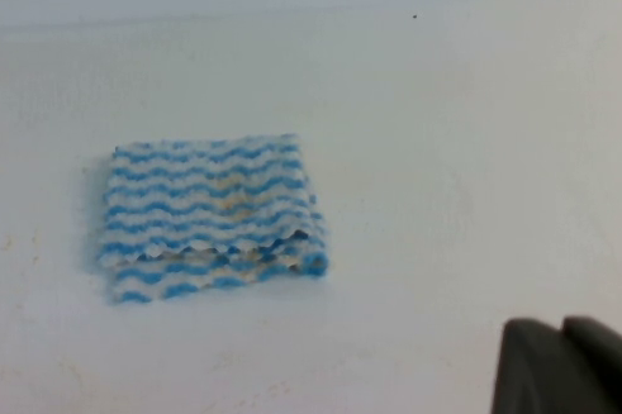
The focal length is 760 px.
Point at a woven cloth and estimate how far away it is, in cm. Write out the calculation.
Position in the image: (205, 214)
Endpoints: (106, 224), (316, 208)
Size in pixels = sqrt((316 - 106)^2 + (224 - 208)^2) = 211 px
Actual size: about 10.9 cm
Distance from the camera = focal length * actual size / size in pixels = 760 * 10.9 / 211 = 39.3 cm
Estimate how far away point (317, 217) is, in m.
0.40
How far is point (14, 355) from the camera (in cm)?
33.4
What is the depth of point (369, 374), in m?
0.33
